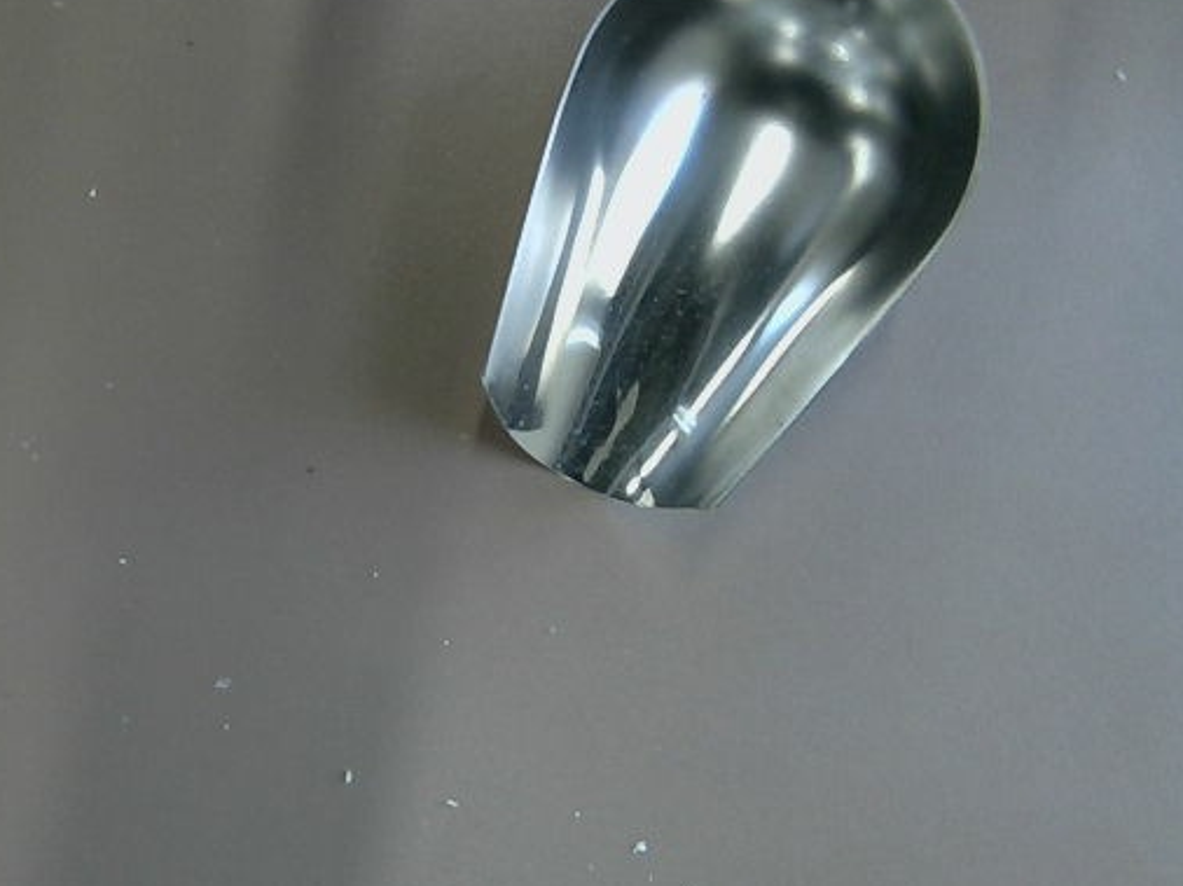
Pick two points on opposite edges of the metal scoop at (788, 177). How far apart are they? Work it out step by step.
Real span ~ 9.9 cm
Edges: (566, 94), (941, 234)
Span in pixels = sqrt((941 - 566)**2 + (234 - 94)**2) = 400 px
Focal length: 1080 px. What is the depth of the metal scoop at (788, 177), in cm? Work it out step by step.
Distance = focal length * real span / span in pixels = 1080 * 9.9 / 400 = 26.7 cm
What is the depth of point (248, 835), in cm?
30.3
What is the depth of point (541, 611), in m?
0.303
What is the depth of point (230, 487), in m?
0.304
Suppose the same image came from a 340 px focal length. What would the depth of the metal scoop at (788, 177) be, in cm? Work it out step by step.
Distance = focal length * real span / span in pixels = 340 * 9.9 / 400 = 8.4 cm
